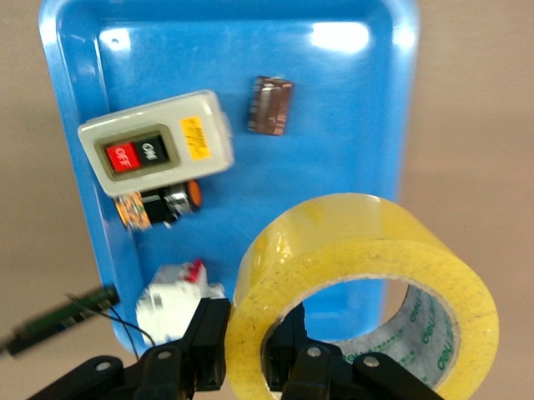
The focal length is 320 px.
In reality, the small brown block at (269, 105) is 1.1 inches wide.
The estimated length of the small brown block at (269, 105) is 1.7 inches.
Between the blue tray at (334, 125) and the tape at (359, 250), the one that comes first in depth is the tape.
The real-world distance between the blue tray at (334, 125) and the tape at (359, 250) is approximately 7.5 inches.
